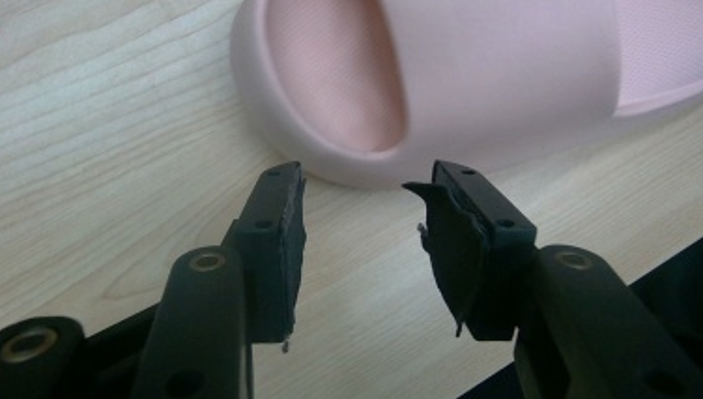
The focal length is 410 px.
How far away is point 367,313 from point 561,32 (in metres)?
0.146

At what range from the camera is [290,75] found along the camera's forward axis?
172mm

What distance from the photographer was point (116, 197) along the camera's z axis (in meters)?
0.183

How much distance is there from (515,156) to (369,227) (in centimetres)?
7.7

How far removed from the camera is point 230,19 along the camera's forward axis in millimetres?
194

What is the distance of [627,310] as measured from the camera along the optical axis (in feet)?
0.211

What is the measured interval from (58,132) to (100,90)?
26 millimetres

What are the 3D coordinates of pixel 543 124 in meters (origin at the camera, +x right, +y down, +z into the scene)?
(0.084, -0.033, 0.180)

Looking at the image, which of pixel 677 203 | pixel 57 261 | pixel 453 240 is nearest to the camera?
pixel 453 240

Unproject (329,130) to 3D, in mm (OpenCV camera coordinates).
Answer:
(-9, -30, 175)

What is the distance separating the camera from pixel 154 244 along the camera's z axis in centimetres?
18.5

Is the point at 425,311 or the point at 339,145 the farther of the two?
the point at 425,311

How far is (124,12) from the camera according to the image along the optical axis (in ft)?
0.613

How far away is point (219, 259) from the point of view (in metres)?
0.077

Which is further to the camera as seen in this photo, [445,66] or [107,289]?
[107,289]

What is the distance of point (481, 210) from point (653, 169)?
195 mm

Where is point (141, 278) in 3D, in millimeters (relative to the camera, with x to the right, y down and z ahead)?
(-97, 36, 184)

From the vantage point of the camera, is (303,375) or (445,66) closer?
(445,66)

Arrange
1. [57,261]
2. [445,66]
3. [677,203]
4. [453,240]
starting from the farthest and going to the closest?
[677,203] → [57,261] → [445,66] → [453,240]

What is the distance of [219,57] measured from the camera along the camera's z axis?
19.3 cm

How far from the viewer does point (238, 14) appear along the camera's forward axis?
7.11 inches

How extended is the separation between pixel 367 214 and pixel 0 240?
167 millimetres

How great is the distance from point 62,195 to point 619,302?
0.687 feet
